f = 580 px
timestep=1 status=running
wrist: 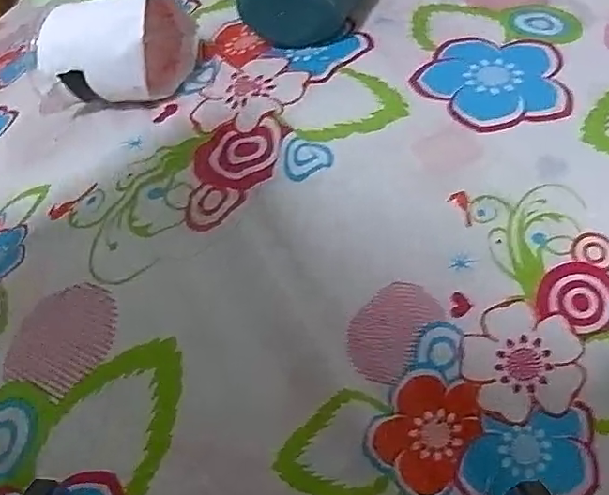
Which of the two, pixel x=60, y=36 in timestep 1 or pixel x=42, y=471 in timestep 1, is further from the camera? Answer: pixel x=60, y=36 in timestep 1
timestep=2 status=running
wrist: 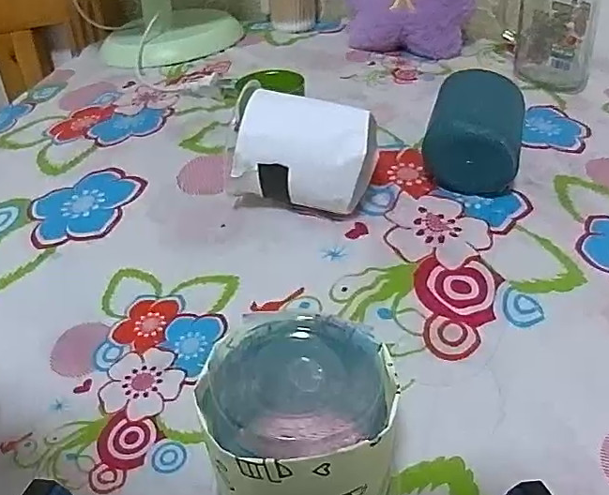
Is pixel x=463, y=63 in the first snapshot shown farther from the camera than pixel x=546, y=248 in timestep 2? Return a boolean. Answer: false
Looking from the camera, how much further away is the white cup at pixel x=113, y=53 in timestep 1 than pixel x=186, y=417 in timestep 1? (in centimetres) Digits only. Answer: 11.1
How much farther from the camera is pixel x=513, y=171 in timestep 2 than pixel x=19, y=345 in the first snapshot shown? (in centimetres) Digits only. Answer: 12.4
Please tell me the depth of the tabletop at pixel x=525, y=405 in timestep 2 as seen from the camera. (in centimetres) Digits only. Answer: 24.4
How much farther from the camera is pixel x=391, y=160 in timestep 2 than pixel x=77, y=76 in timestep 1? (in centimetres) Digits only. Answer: 10.3
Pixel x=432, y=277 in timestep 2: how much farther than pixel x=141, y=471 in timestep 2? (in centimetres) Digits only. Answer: 9.0
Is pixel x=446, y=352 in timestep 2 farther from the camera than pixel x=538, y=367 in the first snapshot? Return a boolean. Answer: true
